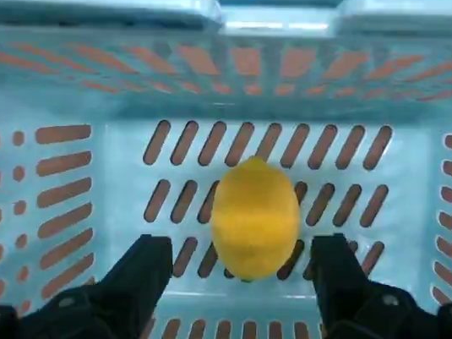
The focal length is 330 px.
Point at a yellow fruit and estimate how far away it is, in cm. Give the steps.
Location: (254, 216)
Edge pixels: (245, 161), (265, 278)
Size in pixels = sqrt((265 - 245)**2 + (278 - 161)**2) = 119 px
Physical size ~ 8.0 cm
Distance from the camera = focal length * physical size / size in pixels = 330 * 8.0 / 119 = 22.2 cm
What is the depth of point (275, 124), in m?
0.26
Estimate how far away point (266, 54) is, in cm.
11.5
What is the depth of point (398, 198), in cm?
26.2
